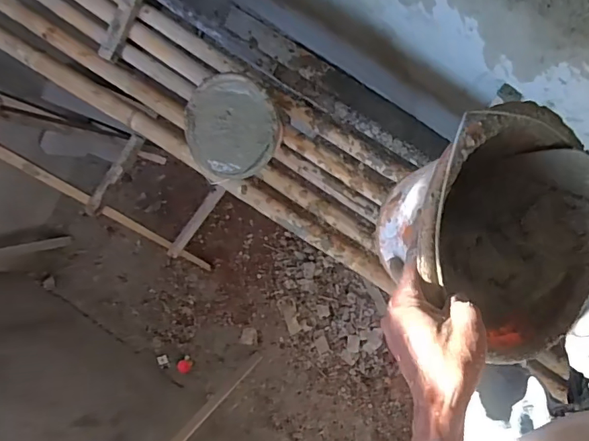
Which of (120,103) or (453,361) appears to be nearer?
(453,361)

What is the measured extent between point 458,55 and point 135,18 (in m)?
0.999

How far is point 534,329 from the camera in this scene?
0.501 m

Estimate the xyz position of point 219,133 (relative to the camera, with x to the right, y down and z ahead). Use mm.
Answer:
(-186, -228, 1428)

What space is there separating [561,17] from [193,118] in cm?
95.8

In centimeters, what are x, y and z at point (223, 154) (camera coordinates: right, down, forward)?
(-17.7, -17.4, 143.1)

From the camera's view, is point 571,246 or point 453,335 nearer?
point 453,335

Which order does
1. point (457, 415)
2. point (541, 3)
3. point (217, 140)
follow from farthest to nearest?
point (217, 140) → point (541, 3) → point (457, 415)

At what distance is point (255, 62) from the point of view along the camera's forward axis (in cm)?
158.1

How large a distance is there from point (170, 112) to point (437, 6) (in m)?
0.900

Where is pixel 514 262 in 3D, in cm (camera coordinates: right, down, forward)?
(25.4, 4.8, 52.0)

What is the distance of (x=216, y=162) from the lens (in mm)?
1424

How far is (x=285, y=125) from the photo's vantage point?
1.522m

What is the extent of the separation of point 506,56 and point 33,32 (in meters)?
1.482

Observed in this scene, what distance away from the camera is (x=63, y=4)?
1797 mm

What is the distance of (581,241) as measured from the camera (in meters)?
0.506

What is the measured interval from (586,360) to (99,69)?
1.642 m

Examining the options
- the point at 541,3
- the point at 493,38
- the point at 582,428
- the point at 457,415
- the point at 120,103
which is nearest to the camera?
the point at 457,415

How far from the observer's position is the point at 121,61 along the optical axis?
1719 mm

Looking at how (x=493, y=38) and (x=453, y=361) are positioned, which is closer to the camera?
(x=453, y=361)

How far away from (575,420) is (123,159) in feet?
8.626

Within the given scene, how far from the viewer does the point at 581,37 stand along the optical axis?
2.774 feet

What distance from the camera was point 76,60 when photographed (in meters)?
1.746
